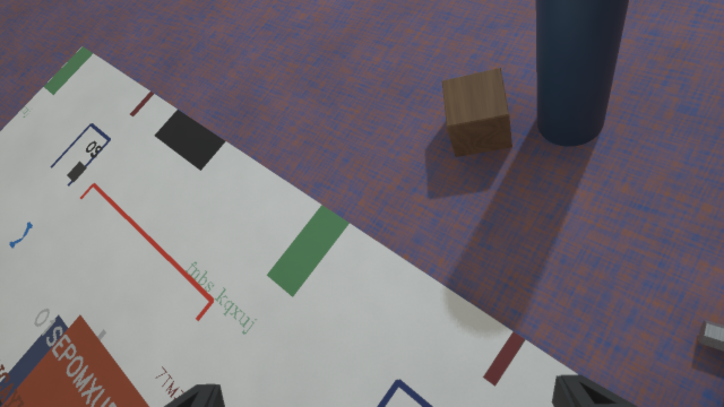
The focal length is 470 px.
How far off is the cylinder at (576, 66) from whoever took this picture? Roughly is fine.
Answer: 6 in
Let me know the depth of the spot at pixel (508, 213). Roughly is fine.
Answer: 8 in
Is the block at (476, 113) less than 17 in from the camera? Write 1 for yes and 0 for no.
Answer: 1
